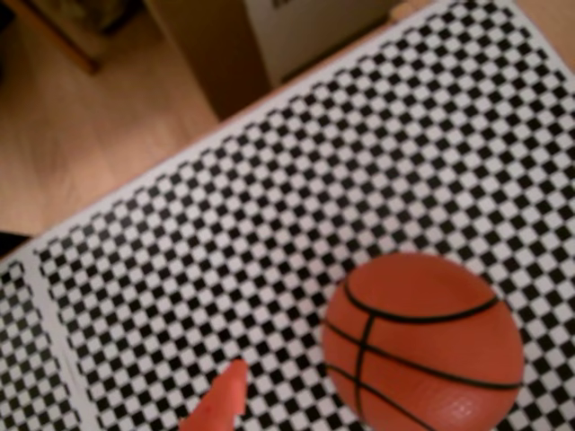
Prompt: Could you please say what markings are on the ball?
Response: Black curved lines, like a basketball's

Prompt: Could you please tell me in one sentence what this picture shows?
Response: An orange-red ball with black lines rests on a black-and-white checkered surface, with a wooden floor visible beyond the edge.

Prompt: What's the front-to-back distance from the ball located at (422,341) to the spot at (374,188), relative to the camera?
Response: around 2.7 inches

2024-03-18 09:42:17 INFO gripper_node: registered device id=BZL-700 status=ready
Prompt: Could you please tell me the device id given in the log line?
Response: BZL-700

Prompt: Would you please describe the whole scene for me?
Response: A tilted view looks down on a surface covered in small black and white checks, with an orange-red ball resting on it at the lower right. A reddish-orange tip pokes in from the bottom edge. Beyond the surface are a wood-toned floor and a brown and pale box-like object.

Prompt: Estimate how far from the lens the point located at (296,206) is.
Response: around 5.9 inches

Prompt: What distance is the spot at (371,226) from the camera at?
Response: around 5.7 inches

